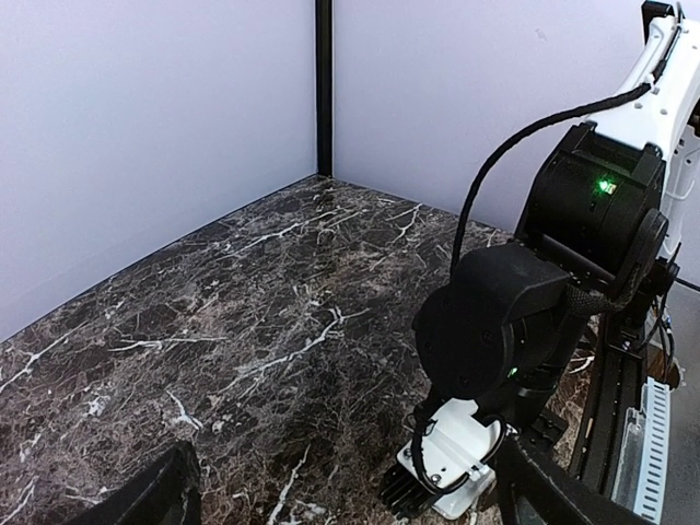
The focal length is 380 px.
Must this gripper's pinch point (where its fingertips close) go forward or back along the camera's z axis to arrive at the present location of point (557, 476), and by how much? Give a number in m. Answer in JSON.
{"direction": "back", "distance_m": 0.028}

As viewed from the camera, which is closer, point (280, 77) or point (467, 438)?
point (467, 438)

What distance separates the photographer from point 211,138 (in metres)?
0.689

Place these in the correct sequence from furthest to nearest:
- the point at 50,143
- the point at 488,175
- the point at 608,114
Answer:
the point at 488,175
the point at 50,143
the point at 608,114

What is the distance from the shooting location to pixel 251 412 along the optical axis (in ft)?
1.209

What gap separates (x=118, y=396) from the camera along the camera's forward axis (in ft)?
1.218

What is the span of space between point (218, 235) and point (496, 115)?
1.961ft

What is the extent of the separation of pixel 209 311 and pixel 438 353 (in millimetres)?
400

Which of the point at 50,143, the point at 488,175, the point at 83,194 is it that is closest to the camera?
the point at 50,143

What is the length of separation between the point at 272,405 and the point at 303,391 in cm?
3.8

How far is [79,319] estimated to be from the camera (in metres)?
0.474

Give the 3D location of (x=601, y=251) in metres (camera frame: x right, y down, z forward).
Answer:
(0.139, -0.007, 0.167)

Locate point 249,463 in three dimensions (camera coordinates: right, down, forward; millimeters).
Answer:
(-87, 191, 319)

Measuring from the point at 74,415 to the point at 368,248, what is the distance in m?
0.510

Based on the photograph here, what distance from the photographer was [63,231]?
1.634ft

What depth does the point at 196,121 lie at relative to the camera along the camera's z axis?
64.6 cm

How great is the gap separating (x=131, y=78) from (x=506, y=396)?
670mm

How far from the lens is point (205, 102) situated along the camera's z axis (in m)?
0.644

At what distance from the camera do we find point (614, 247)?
160mm

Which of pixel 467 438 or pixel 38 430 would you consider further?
pixel 38 430

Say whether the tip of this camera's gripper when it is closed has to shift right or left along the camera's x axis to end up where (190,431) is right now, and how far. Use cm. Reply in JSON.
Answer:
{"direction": "left", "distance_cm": 15.9}

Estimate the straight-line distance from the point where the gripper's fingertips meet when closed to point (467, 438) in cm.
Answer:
15.8

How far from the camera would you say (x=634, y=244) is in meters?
0.151

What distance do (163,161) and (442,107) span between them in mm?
576

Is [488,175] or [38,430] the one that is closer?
[38,430]

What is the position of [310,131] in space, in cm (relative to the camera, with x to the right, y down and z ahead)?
(-7.9, -33.8, 91.9)

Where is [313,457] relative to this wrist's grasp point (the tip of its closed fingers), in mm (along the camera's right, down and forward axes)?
(-29, 132, 235)
